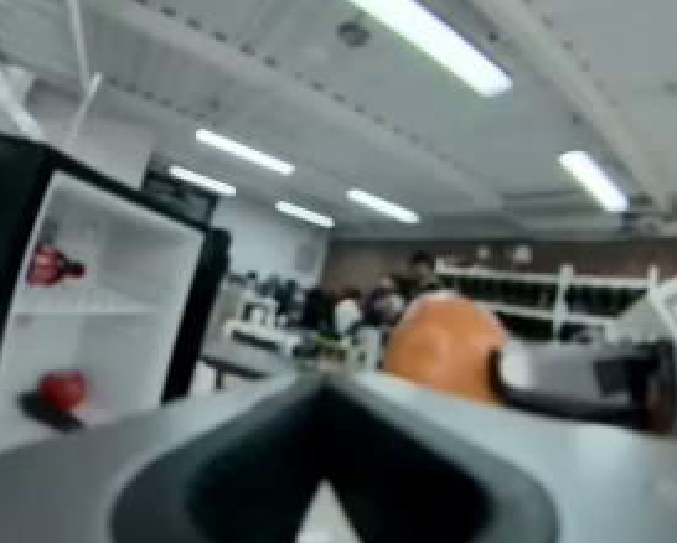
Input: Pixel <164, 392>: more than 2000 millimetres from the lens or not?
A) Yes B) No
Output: B
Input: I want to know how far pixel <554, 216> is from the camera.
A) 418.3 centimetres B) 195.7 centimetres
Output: A
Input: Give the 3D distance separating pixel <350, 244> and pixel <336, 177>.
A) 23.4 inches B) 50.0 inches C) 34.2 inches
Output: B
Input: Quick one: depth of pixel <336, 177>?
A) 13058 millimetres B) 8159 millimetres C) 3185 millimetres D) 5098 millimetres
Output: D
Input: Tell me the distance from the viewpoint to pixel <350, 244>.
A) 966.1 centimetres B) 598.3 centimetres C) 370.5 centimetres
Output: B
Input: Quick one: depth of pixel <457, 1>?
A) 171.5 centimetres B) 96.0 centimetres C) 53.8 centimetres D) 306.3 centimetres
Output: A
